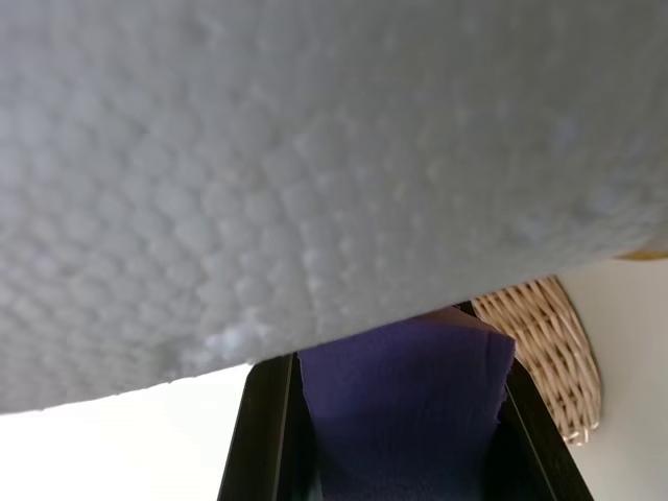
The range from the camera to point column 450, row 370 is 6.0 cm.
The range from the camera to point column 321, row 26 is 3.9 cm.
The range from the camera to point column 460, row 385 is 6.1 cm.
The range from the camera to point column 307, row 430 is 6.5 cm.
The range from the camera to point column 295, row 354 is 7.0 cm.
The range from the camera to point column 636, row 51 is 4.1 cm.
